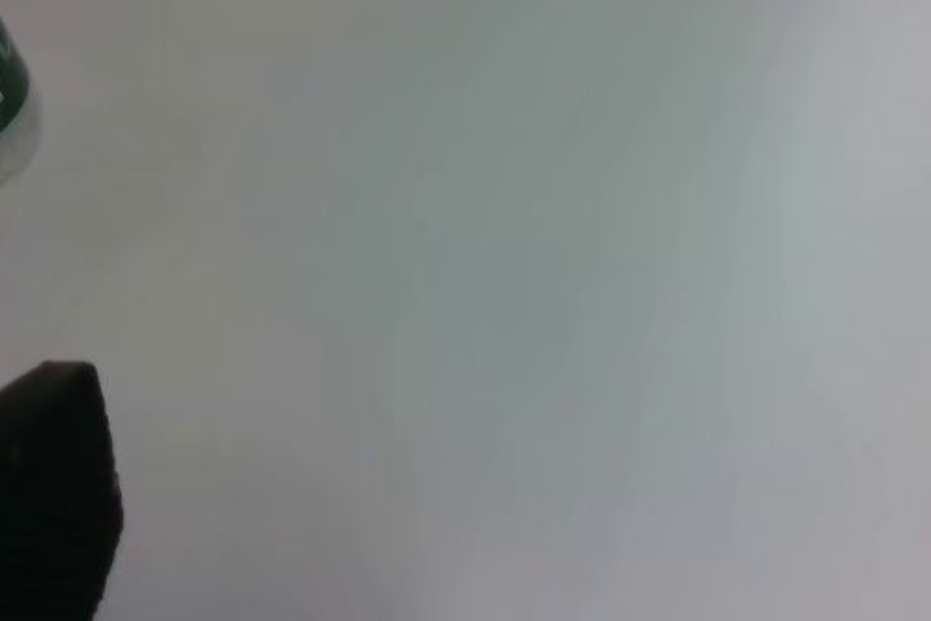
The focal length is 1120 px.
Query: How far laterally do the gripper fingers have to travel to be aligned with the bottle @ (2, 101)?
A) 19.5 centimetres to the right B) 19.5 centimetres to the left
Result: B)
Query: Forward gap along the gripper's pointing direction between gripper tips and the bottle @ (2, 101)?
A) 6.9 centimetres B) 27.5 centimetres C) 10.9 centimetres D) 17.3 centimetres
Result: B)
